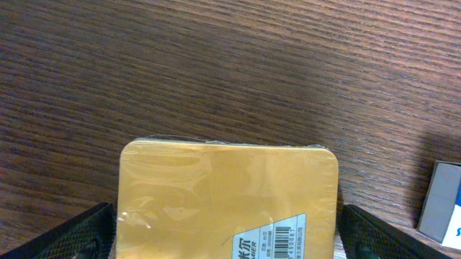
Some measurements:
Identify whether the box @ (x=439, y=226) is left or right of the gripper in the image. That's right.
